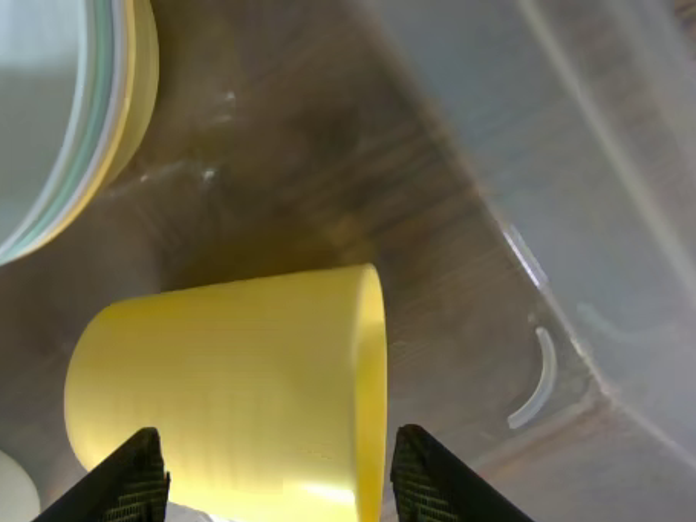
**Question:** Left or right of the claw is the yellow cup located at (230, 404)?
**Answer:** left

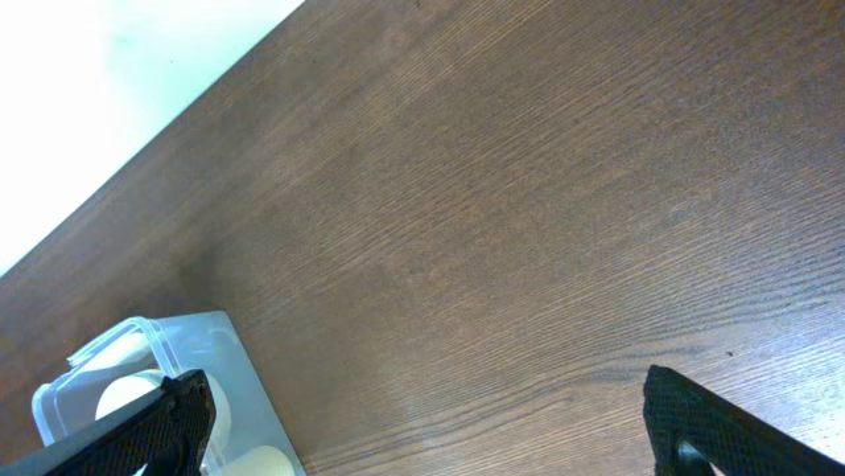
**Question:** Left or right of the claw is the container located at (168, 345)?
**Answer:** left

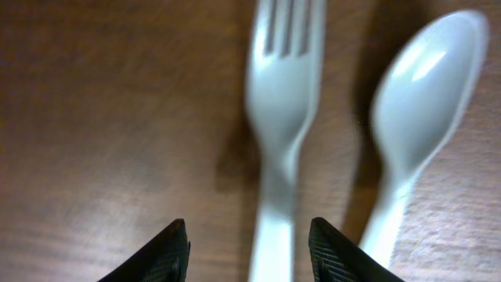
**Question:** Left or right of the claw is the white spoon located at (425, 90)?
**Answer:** right

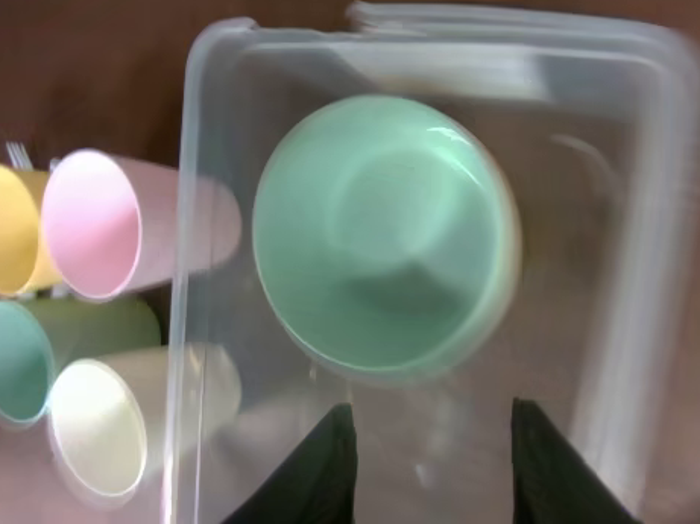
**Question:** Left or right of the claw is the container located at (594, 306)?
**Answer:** right

